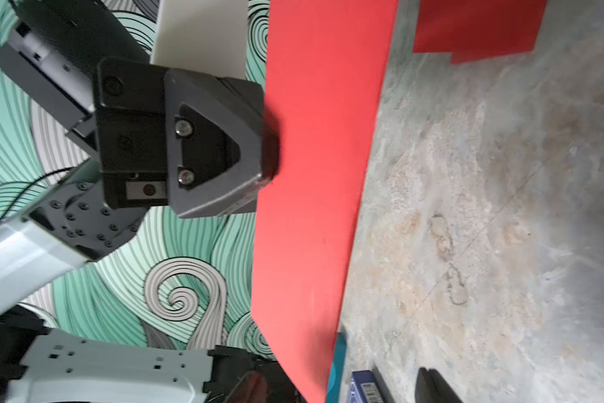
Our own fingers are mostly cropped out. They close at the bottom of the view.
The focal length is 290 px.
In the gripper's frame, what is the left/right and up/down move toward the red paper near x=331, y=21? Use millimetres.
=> left by 2mm, up by 97mm
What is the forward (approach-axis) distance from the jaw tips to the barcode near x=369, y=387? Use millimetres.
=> around 98mm
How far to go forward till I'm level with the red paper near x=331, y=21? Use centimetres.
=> around 3.0cm
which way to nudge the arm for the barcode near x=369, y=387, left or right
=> right
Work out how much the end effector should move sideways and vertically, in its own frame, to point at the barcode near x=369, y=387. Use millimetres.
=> right by 27mm, down by 135mm
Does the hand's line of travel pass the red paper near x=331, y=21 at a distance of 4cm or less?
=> no
